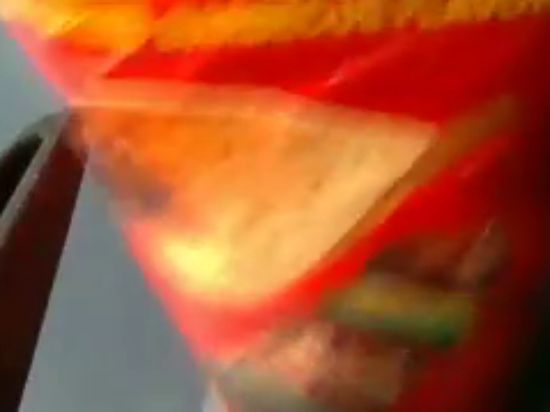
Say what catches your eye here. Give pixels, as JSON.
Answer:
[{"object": "can", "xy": [353, 162]}]

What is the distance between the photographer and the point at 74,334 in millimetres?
198

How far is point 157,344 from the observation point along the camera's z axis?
0.193 meters

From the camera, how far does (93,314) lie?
0.201 meters

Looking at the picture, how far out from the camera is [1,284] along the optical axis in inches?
3.64

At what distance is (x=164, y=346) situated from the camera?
0.192m
